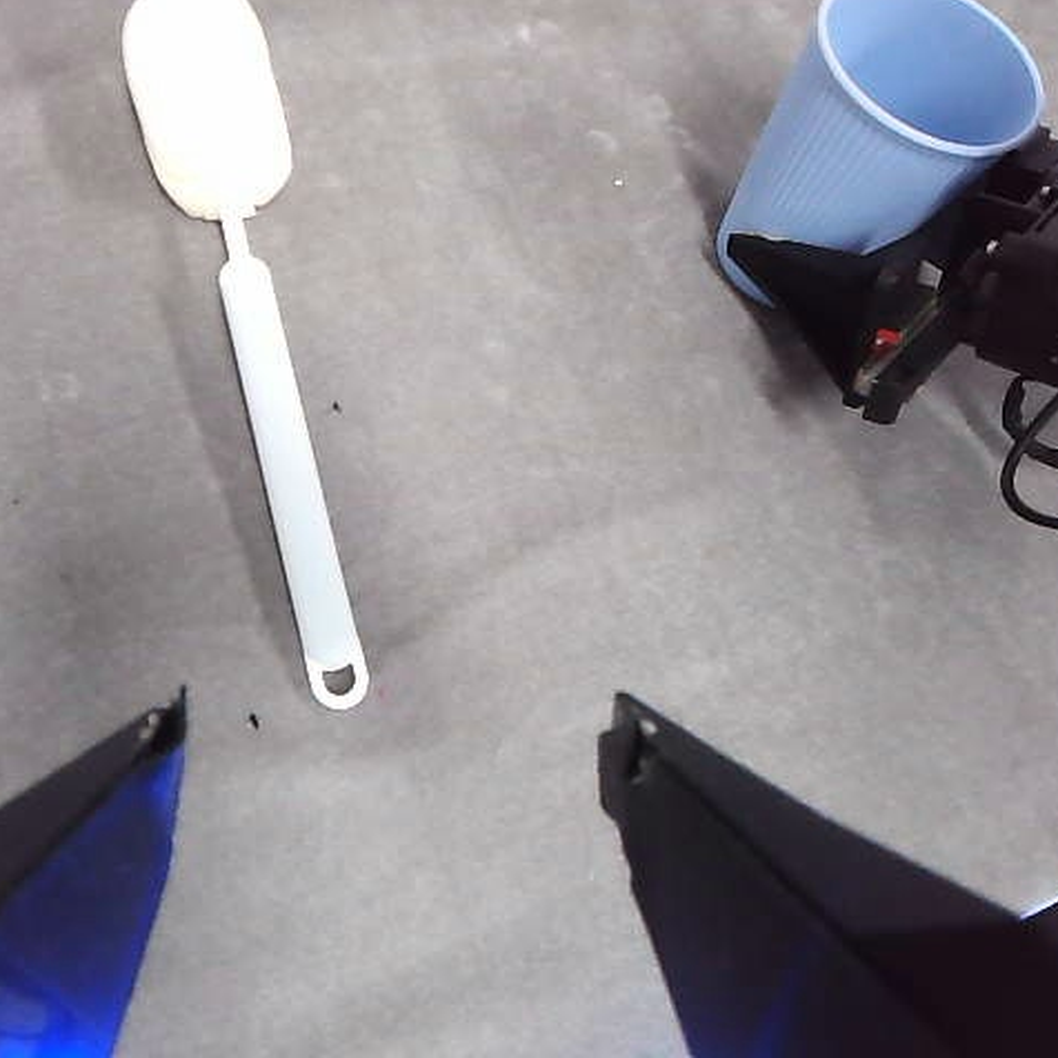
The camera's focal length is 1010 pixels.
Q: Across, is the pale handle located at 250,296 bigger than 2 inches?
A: no
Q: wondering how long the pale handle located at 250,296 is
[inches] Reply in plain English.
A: 6.6 inches, roughly.
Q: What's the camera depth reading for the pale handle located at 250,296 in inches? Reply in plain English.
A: Maybe 14.3 inches.
